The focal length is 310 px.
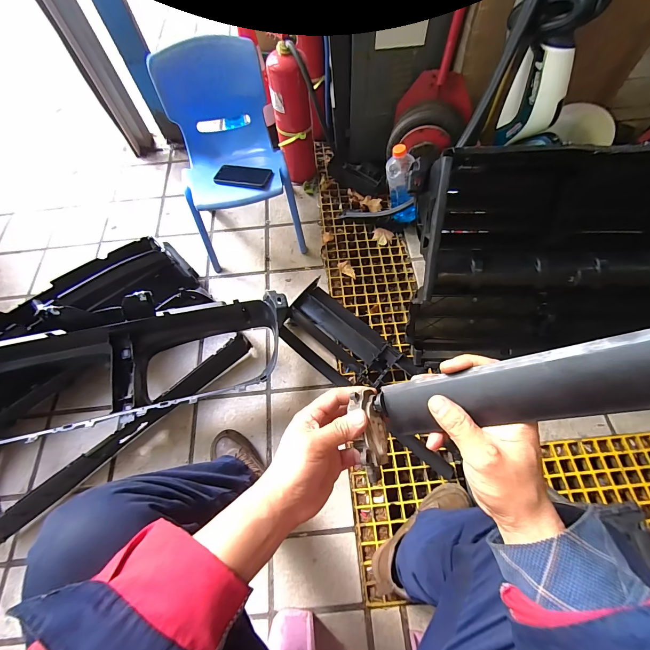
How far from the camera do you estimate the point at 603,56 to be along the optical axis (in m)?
1.030

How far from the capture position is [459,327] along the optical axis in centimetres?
91.9

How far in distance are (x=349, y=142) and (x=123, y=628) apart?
138.6 cm

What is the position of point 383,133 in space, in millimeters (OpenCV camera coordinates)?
(225, -728, 1194)

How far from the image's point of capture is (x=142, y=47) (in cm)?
115.3

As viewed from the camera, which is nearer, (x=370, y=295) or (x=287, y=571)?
(x=287, y=571)

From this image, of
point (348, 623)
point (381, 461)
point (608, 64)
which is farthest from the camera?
point (608, 64)

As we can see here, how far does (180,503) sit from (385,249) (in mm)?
1003

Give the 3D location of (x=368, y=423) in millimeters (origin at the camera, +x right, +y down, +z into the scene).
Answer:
(46, 104, 331)

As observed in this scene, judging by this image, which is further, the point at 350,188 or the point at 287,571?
the point at 350,188

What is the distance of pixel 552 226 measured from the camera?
0.857 metres

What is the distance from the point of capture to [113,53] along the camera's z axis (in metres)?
1.197

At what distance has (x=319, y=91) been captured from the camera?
1.233m

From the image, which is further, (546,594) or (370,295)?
(370,295)

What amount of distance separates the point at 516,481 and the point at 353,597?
26.48 inches

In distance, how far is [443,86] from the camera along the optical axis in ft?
3.445

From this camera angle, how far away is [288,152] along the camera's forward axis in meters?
1.221

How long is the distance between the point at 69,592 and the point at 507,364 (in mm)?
409

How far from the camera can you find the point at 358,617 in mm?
696

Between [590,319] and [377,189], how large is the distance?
83.6 cm

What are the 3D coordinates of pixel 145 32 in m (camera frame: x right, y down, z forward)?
(-1.121, -1.827, 1.958)

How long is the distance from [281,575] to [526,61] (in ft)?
4.839

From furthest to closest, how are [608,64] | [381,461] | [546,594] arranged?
1. [608,64]
2. [381,461]
3. [546,594]
